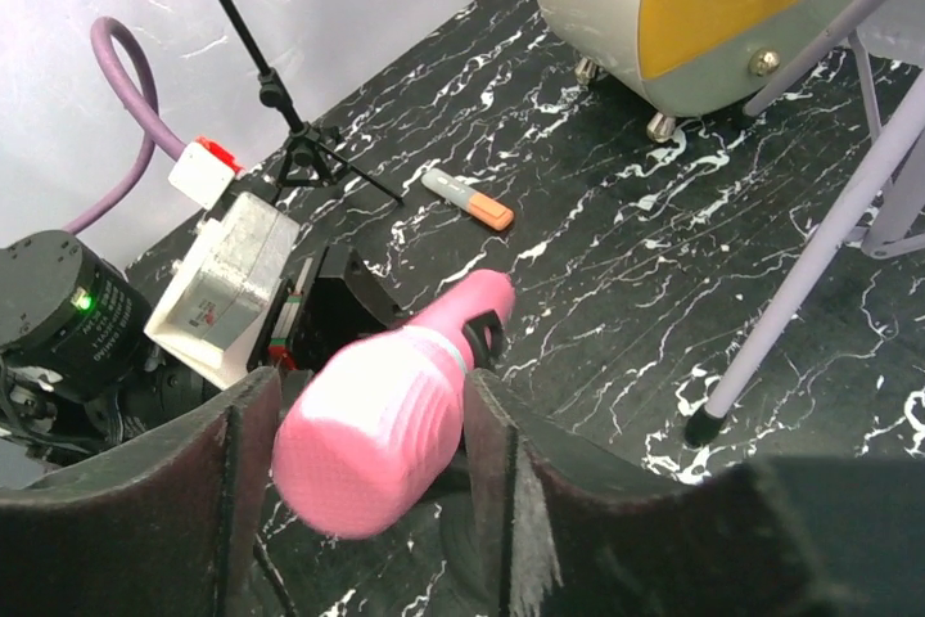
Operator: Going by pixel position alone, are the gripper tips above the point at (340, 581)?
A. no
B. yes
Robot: B
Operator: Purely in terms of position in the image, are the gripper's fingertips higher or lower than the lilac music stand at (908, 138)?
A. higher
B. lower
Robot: B
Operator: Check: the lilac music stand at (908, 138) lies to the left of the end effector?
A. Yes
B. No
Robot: B
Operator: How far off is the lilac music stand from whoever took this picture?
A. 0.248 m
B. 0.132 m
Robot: A
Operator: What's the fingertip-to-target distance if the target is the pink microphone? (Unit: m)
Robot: 0.015 m
